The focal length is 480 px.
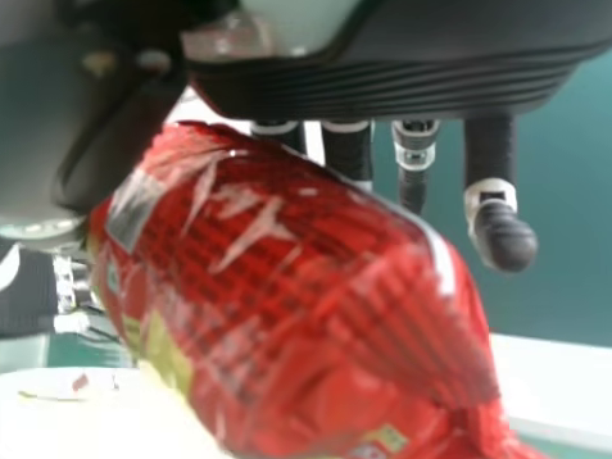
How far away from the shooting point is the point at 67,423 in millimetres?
304

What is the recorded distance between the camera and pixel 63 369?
15.97 inches

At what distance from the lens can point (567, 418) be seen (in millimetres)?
353

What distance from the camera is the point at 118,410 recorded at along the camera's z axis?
0.350 m

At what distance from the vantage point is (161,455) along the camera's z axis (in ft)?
0.907

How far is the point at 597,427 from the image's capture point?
0.329 metres
